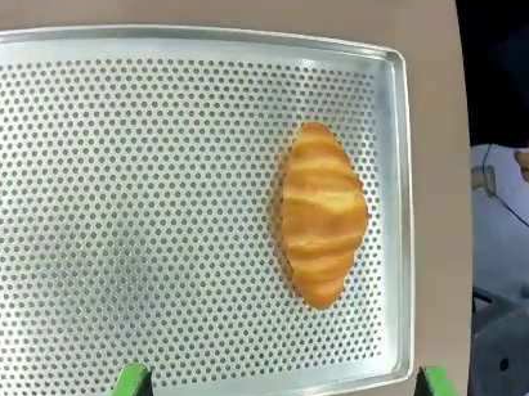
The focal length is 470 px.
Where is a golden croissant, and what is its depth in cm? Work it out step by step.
Location: (321, 216)
Opposite edges: (322, 124), (322, 309)
Apparent size = 309 − 124 = 185 px
Real size ≈ 14.6 cm
Depth = focal length × real size / apparent size = 470 × 14.6 / 185 = 37.1 cm
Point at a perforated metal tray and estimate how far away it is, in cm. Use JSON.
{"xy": [64, 223], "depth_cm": 32.0}
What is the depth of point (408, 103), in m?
0.402
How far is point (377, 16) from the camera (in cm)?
40.0
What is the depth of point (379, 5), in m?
0.400
